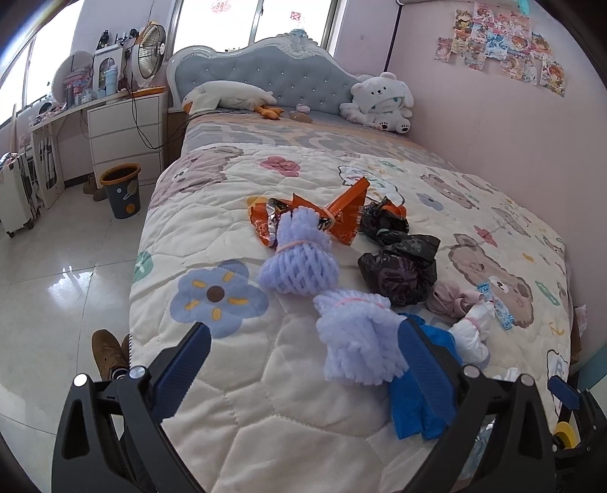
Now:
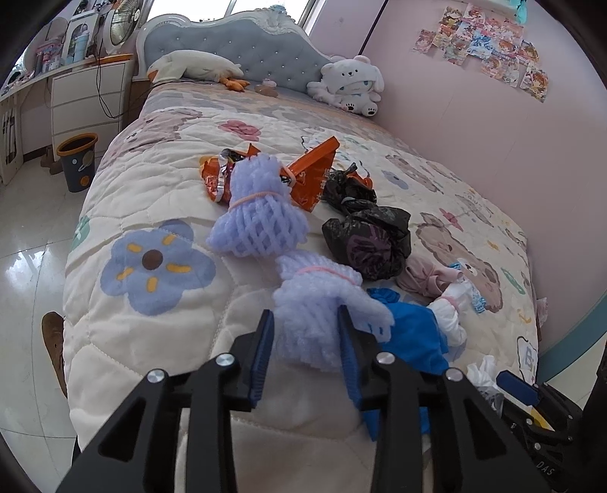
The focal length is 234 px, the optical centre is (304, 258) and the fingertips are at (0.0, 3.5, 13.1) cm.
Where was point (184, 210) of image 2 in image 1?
[239, 251]
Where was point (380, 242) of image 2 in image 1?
[407, 273]
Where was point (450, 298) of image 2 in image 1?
[472, 319]
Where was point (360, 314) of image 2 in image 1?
[391, 334]
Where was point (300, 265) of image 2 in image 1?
[335, 300]
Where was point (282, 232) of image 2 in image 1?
[315, 275]
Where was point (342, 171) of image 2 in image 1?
[376, 204]
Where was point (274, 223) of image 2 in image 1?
[309, 267]
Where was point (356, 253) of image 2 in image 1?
[386, 283]
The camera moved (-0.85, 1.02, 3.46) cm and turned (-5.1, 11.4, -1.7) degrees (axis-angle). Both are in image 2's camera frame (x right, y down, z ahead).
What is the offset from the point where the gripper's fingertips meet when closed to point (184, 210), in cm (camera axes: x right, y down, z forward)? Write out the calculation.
Same point in image 1: (239, 251)
Lens distortion: too large to triangulate
Estimated depth ~ 16.9 cm
Right of the camera ~ -9.7 cm
Down from the camera ~ -3.9 cm
Offset = (right, down, depth) - fingertips = (-9.7, -3.9, 16.9) - (0.0, 3.5, 13.1) = (-9.7, -7.4, 3.8) cm
Would closing now pinch that exact spot? no
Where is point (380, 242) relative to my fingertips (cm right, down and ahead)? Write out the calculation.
Same point in image 1: (407, 273)
Lens distortion: too large to triangulate
Estimated depth ~ 18.6 cm
Right of the camera ~ 6.3 cm
Down from the camera ~ -1.3 cm
Offset = (right, down, depth) - fingertips = (6.3, -1.3, 18.6) - (0.0, 3.5, 13.1) = (6.3, -4.8, 5.5) cm
Would closing now pinch that exact spot? no
